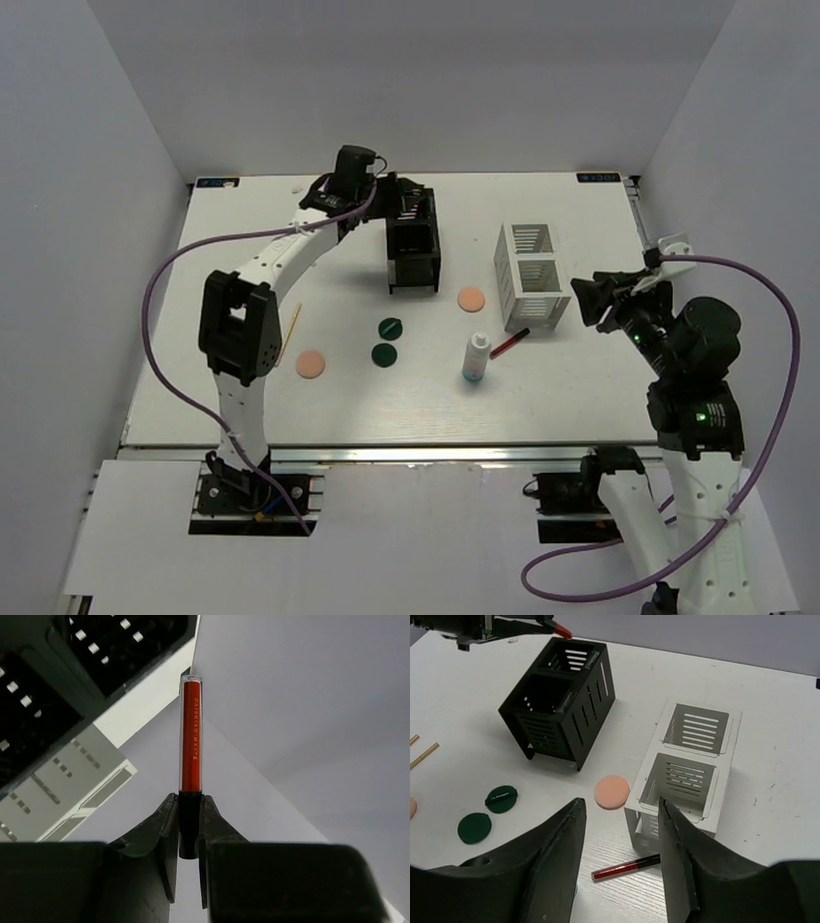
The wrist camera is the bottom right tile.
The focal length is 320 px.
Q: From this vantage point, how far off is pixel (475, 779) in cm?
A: 58.0
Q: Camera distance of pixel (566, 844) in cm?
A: 11.0
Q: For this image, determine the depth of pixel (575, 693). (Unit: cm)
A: 48.4
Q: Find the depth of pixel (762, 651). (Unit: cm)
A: 62.2
